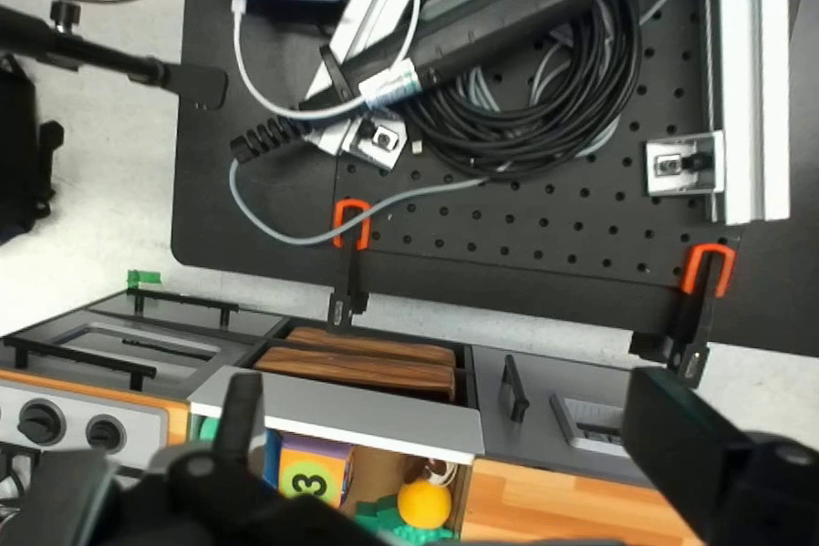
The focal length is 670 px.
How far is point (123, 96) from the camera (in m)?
1.27
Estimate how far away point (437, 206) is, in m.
0.54
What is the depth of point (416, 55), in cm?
47.3
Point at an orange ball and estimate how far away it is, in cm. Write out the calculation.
Pixel: (422, 498)
Opposite edges: (397, 497), (449, 513)
Apparent size = √((449 - 397)² + (513 - 497)²) = 54 px
Physical size ≈ 6.0 cm
Distance from the camera = focal length × physical size / apparent size = 670 × 6.0 / 54 = 74.4 cm
